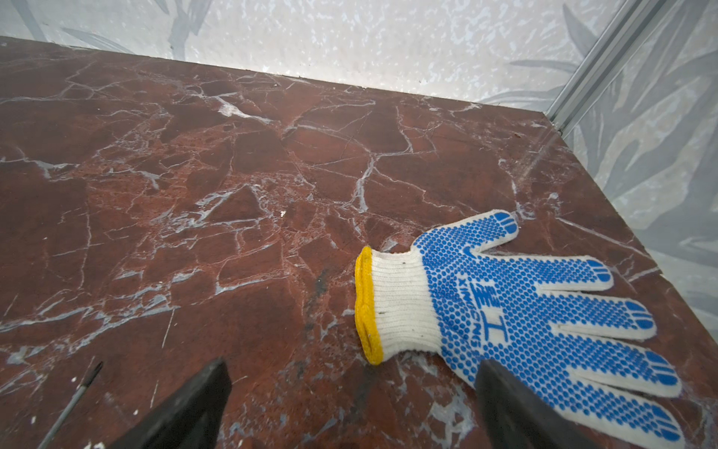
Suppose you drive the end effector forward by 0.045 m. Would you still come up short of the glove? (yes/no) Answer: Yes.
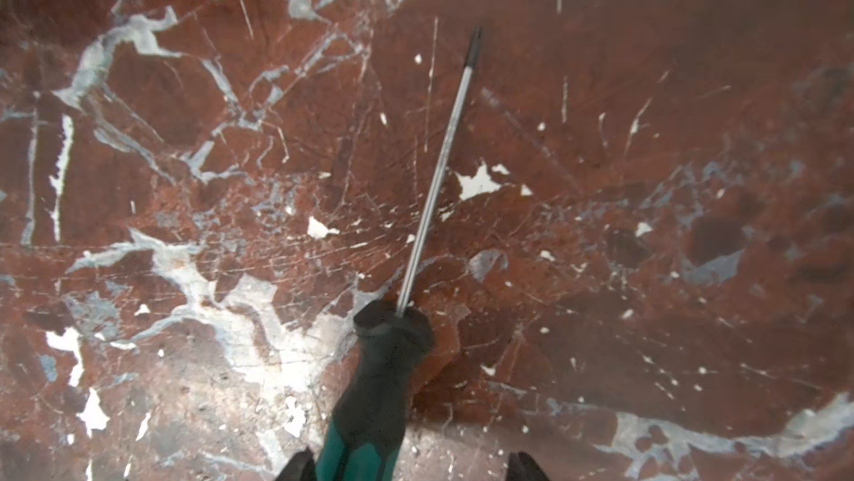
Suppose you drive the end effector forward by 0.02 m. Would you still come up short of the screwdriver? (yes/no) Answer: No.
